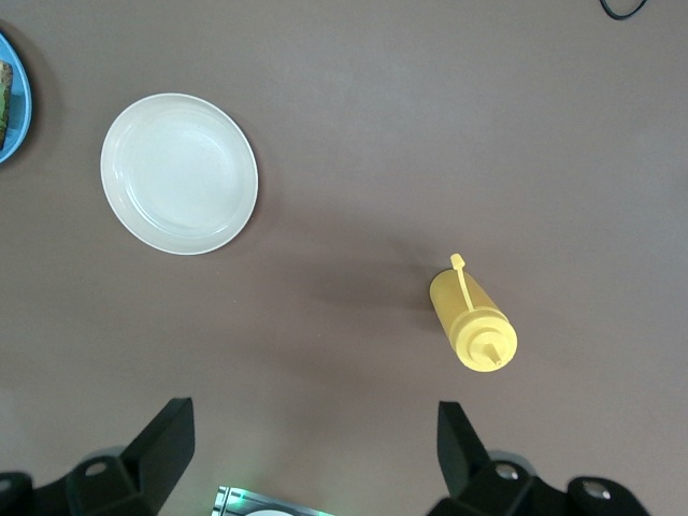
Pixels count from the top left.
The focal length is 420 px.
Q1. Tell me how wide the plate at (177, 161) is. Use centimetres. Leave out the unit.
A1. 19.8

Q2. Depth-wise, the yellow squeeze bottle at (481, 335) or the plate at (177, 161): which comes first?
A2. yellow squeeze bottle

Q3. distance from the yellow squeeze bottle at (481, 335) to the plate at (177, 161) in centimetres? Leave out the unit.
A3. 41.9

